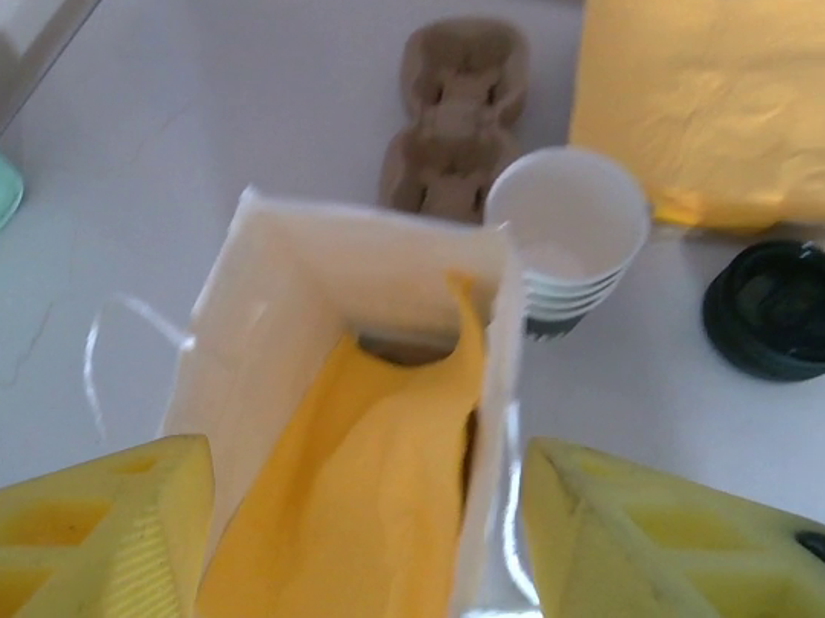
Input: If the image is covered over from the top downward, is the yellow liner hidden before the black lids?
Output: no
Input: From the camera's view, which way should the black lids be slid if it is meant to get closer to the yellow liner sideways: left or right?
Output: left
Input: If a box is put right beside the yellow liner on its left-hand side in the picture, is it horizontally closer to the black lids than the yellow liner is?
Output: no
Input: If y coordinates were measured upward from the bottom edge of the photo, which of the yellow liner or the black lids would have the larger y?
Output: the black lids
